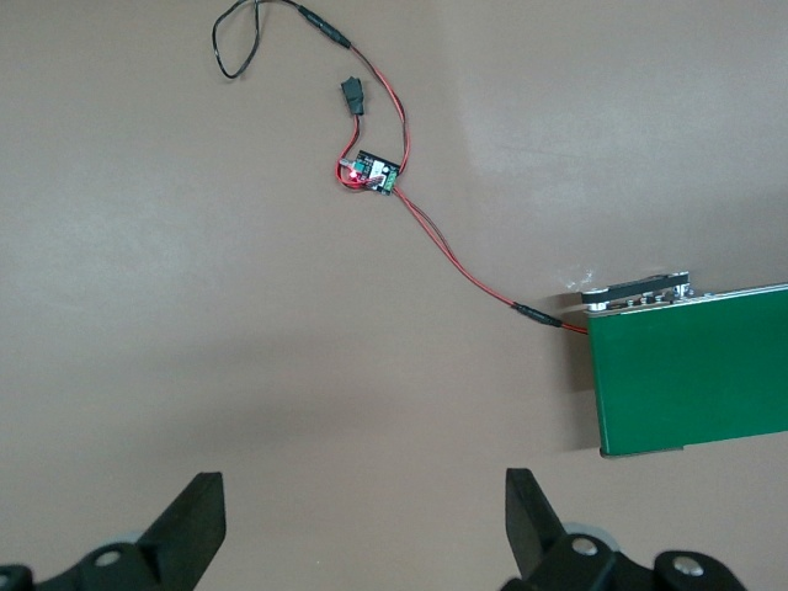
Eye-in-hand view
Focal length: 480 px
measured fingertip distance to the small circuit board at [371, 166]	418 millimetres.
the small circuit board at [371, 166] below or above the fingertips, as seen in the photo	Above.
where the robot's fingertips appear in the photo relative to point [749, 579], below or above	Above.
